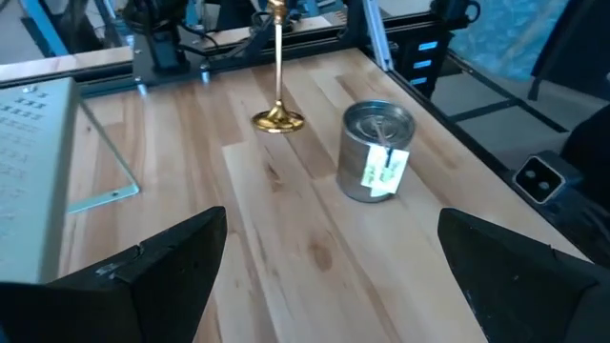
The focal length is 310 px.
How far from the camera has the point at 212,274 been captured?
0.094 meters

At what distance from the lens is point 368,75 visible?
566 mm

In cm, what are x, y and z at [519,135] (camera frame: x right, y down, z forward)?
(128.1, -23.1, 184.1)

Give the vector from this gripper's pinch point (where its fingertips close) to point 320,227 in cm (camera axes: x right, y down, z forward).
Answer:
(0.5, 4.0, 23.3)

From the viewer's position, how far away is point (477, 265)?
0.087 meters

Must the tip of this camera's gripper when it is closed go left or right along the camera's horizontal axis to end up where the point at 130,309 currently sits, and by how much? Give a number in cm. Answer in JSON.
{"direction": "left", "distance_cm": 4.3}

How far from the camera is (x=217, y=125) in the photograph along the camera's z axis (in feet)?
1.548

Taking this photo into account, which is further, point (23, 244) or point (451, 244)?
point (23, 244)

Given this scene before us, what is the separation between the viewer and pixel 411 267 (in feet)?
1.012

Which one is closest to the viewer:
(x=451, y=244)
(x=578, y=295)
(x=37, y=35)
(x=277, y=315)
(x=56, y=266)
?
(x=578, y=295)

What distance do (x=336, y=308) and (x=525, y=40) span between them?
8.361 feet

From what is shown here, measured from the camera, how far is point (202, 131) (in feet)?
1.513

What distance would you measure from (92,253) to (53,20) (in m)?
1.520

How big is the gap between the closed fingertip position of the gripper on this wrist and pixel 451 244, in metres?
0.038

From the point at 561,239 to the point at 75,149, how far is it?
0.621 meters

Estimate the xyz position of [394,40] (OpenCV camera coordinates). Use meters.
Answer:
(0.187, -0.287, 0.661)

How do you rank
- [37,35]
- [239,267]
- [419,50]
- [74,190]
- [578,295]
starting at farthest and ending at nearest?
[37,35] > [419,50] > [74,190] > [239,267] > [578,295]

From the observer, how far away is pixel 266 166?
1.345 feet

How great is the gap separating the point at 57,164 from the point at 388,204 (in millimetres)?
308

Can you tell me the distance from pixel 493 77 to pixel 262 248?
258.4 centimetres

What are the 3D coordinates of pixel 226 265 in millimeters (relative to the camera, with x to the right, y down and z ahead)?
(-82, 93, 312)

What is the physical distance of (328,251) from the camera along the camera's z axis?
1.057 feet

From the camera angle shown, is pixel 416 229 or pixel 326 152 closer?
pixel 416 229

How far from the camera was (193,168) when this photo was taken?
0.408 m

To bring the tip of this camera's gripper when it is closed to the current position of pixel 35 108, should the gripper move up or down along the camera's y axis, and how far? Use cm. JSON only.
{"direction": "up", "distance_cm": 7.0}

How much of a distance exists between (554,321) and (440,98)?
2.316 meters

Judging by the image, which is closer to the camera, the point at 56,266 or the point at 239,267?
the point at 56,266
